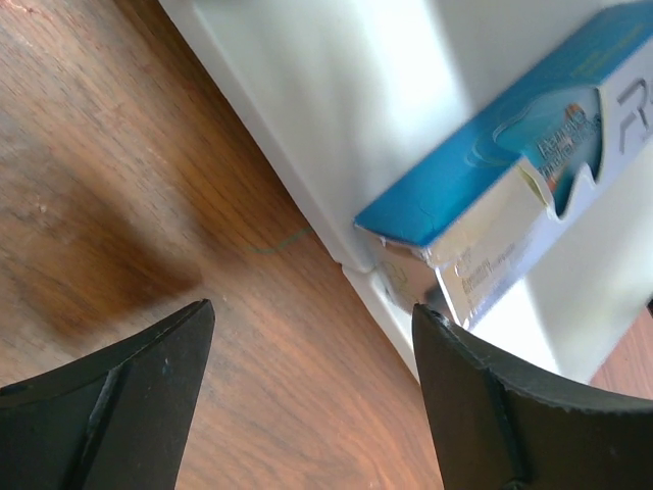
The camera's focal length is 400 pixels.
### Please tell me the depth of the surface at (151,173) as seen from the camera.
14.2cm or so.

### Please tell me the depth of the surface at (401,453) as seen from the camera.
25.6cm or so.

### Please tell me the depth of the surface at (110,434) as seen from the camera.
8.0cm or so.

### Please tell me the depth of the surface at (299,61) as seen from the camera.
13.2cm or so.

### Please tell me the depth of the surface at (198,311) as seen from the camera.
13.4cm or so.

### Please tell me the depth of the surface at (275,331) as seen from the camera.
18.5cm or so.

